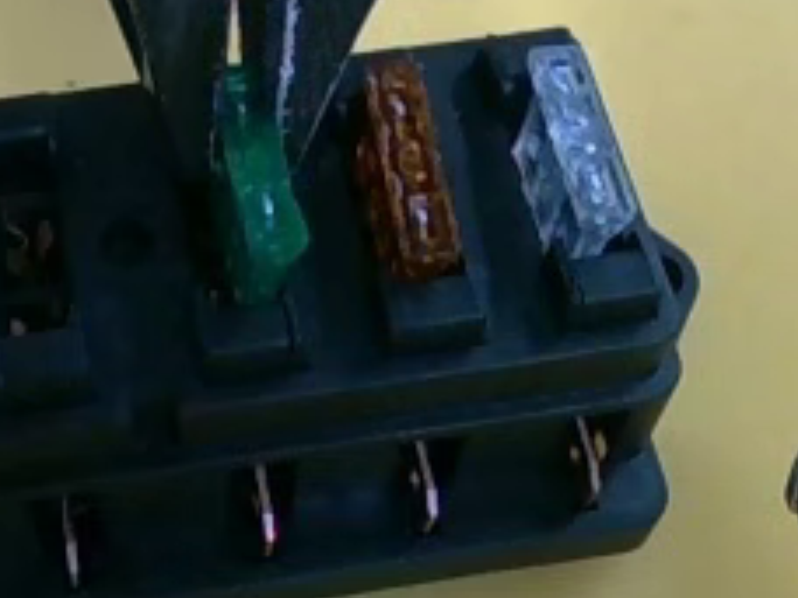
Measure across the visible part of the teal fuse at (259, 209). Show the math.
Actual size ~ 1.8 cm
Edge pixels: (231, 67), (275, 290)
Size in the image = sqrt((275 - 231)**2 + (290 - 67)**2) = 227 px
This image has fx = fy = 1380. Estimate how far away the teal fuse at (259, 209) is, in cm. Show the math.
Depth = focal length * actual size / size in the image = 1380 * 1.8 / 227 = 10.9 cm
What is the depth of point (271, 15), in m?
0.10
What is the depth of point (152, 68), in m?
0.10
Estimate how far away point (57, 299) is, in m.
0.12
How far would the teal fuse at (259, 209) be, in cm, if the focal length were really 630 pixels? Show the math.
Depth = focal length * actual size / size in the image = 630 * 1.8 / 227 = 5.0 cm
